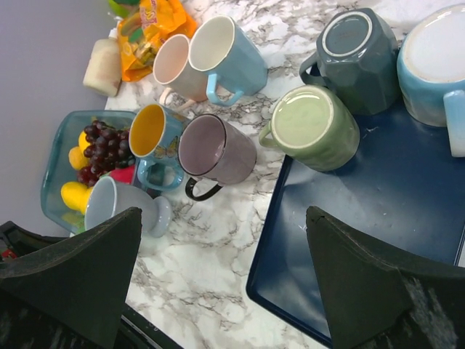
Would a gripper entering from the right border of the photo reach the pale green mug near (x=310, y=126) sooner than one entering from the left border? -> Yes.
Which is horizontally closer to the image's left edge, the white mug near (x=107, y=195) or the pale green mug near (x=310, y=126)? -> The white mug.
